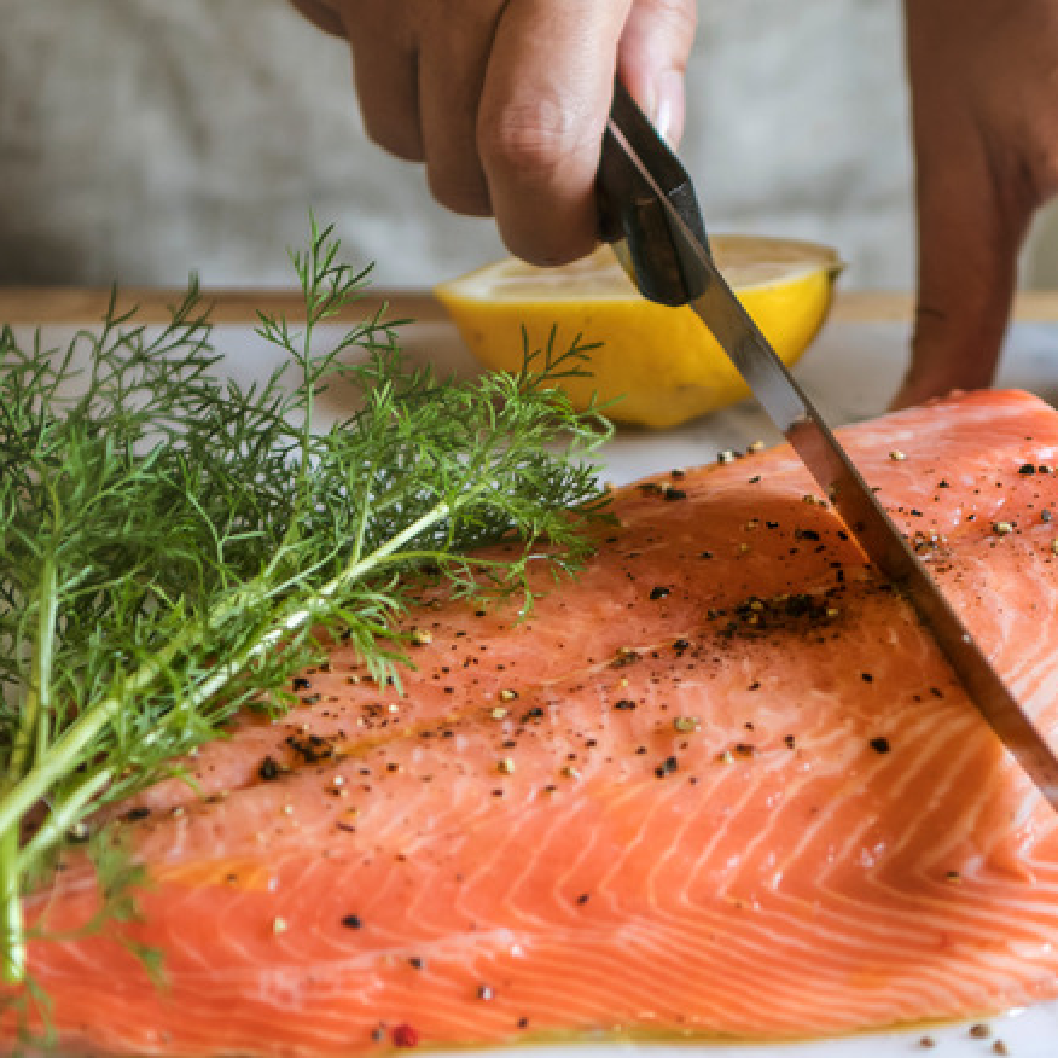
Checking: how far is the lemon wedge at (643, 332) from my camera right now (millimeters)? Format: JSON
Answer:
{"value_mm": 520}
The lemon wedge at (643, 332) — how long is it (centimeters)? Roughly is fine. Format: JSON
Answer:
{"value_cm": 9}
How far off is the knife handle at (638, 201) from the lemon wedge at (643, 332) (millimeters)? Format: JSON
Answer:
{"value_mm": 64}
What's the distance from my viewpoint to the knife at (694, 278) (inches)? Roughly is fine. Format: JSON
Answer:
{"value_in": 18}
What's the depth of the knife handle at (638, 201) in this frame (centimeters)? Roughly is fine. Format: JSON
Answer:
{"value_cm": 46}
